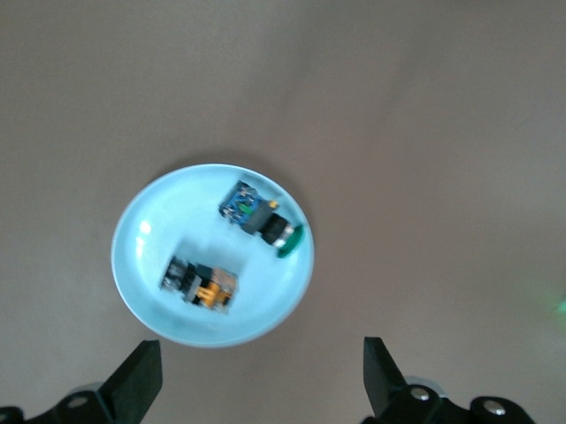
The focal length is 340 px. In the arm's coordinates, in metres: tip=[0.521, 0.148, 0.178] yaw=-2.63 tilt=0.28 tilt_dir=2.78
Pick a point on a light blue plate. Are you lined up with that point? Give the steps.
Light blue plate: at (172, 218)
Where the gripper would land: (240, 226)
Offset right in the picture ≈ -0.064 m
Offset up in the picture ≈ 0.013 m
Picture right, in the arm's axes = (cos(yaw), sin(yaw)) = (cos(-2.63), sin(-2.63)) = (-0.872, -0.490)
Picture up, in the arm's axes = (-sin(yaw), cos(yaw)) = (0.490, -0.872)
Move = offset right · picture right + offset up · picture up = -0.064 · (-0.872, -0.490) + 0.013 · (0.490, -0.872) = (0.062, 0.020) m
Goal = tip + move = (0.521, 0.148) + (0.062, 0.020) = (0.583, 0.168) m
Distance to move = √(0.062² + 0.020²) = 0.065 m
Lined up (within 0.02 m)? 0.065 ≥ 0.02, so no
